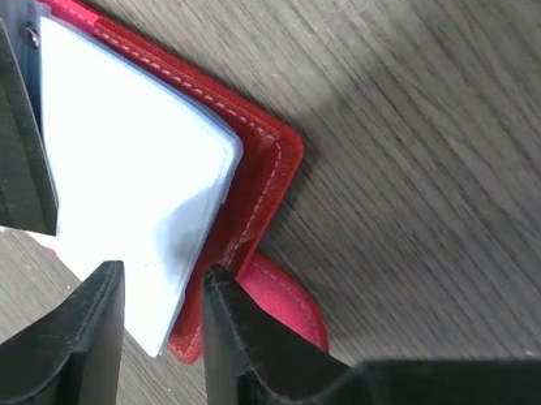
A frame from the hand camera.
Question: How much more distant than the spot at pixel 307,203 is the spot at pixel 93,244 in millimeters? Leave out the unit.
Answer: 32

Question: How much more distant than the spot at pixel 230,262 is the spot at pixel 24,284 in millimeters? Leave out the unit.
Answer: 89

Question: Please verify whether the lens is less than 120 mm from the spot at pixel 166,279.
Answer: no

